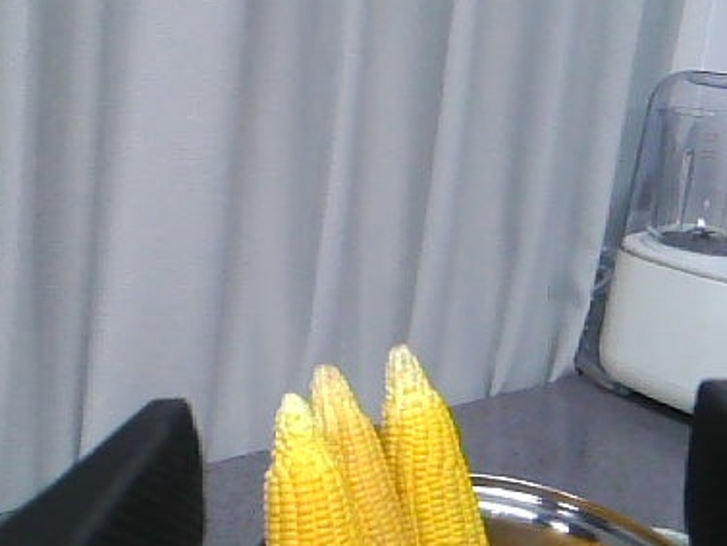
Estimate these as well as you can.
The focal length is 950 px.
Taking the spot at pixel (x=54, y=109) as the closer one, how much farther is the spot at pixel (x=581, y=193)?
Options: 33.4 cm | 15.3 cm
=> 33.4 cm
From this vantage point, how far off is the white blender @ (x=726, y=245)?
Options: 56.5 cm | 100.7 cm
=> 100.7 cm
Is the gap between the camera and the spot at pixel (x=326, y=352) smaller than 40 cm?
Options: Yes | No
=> No
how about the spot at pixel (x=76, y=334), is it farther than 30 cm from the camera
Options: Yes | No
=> Yes
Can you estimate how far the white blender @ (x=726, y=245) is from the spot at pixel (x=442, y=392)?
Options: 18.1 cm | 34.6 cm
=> 34.6 cm
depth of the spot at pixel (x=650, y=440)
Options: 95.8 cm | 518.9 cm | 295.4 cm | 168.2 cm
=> 95.8 cm
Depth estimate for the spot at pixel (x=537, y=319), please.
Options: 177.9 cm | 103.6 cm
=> 103.6 cm
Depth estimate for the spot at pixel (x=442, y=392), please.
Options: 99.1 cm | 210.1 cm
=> 99.1 cm
